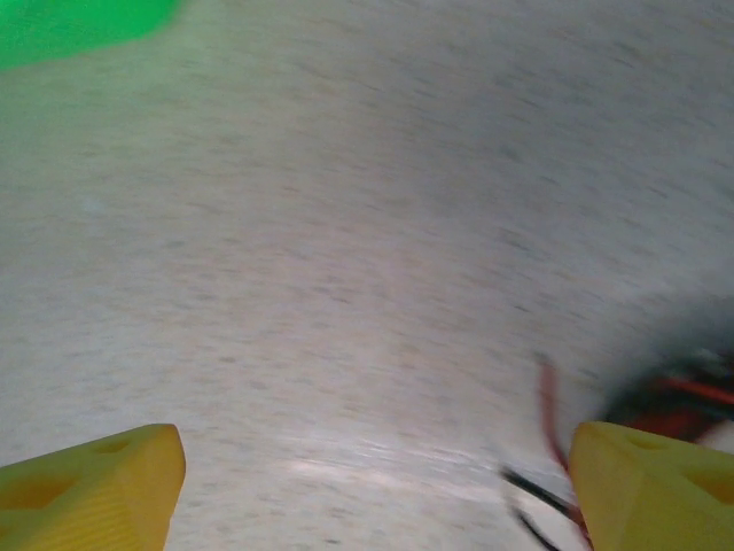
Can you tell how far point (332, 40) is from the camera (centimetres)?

It's about 22.3 centimetres away.

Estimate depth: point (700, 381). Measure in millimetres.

About 171 millimetres.

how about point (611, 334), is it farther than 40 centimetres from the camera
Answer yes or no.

no

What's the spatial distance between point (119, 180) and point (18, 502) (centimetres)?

Straight line: 24.6 centimetres.

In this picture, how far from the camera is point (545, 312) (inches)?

Estimated at 7.6 inches.

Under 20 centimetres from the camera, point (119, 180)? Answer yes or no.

no

